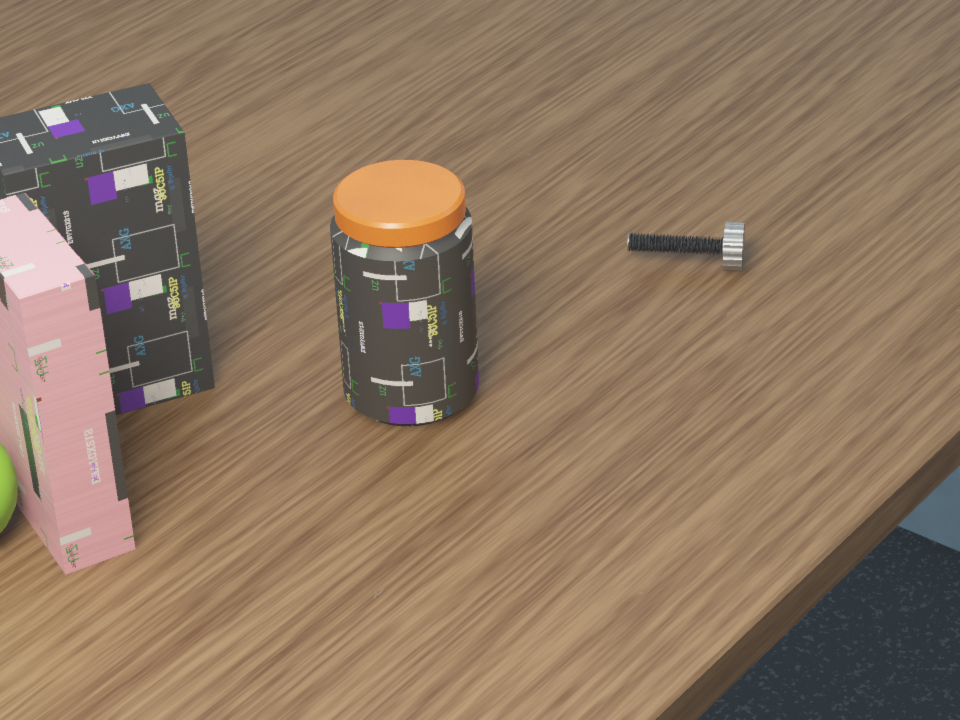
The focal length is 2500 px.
Query: how much farther is the bolt seen at x=697, y=244 compared to the box seen at x=58, y=394
A rough figure will do.
Result: 0.3 meters.
Query: Looking at this photo, what's the depth of the jar seen at x=405, y=292?
A. 0.6 meters
B. 1.3 meters
C. 0.1 meters
D. 0.3 meters
Result: B
Query: Depth of the point at x=353, y=249 from the viewer?
A. 0.3 meters
B. 0.6 meters
C. 0.1 meters
D. 1.3 meters
Result: D
Query: How far is the point at x=7, y=522 from me, looking through this camera?
A. 1.3 meters
B. 2.2 meters
Result: A
Query: How far apart, point to point, are the box seen at x=58, y=394 and the bolt seen at x=697, y=244? A rough figure will do.
Result: 0.4 meters.
Query: How far is the point at x=122, y=412 from me, looking through this camera?
A. 0.8 meters
B. 1.4 meters
Result: B
